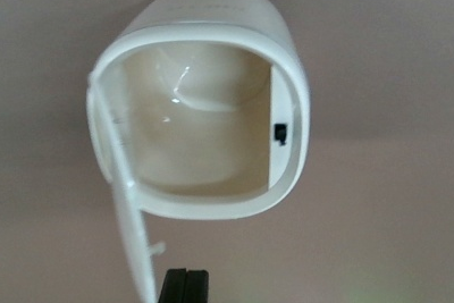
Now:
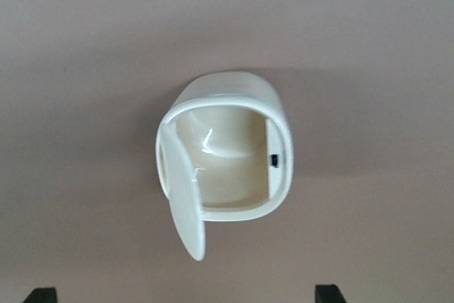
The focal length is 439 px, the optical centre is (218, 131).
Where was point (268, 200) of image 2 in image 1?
[268, 189]
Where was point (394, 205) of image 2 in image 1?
[431, 180]
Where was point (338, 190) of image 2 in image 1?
[360, 157]
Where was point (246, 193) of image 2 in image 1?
[237, 169]
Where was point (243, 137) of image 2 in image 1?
[235, 81]
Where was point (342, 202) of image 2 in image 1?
[362, 173]
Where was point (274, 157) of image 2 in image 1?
[279, 128]
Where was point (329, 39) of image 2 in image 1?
out of view
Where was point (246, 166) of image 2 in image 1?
[238, 126]
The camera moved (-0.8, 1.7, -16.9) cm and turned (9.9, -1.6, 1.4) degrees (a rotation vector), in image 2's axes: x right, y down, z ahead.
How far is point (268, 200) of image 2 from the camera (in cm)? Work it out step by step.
In image 1: (268, 189)
Lens distortion: small
Corrected for the turn = (268, 189) rotated by (-9.9, 1.6, -1.4) degrees = (285, 268)
Parallax in y = 268 − 200 = 68 px
Pixels from centre = 268 − 131 = 137 px
Depth = (focal length × move down − pixels from centre × move ahead) ÷ parallax = (439 × 1.7 − 137 × (-16.9)) ÷ 68 = (746.3 − (-2315.3)) ÷ 68 = 3061.6 ÷ 68 = 45.0 cm
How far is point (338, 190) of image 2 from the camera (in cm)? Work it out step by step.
In image 1: (360, 157)
Lens distortion: small
Corrected for the turn = (360, 157) rotated by (-9.9, 1.6, -1.4) degrees = (379, 232)
Parallax in y = 232 − 190 = 42 px
Pixels from centre = 232 − 131 = 101 px
Depth = (focal length × move down − pixels from centre × move ahead) ÷ parallax = (439 × 1.7 − 101 × (-16.9)) ÷ 42 = (746.3 − (-1706.9)) ÷ 42 = 2453.2 ÷ 42 = 58.4 cm
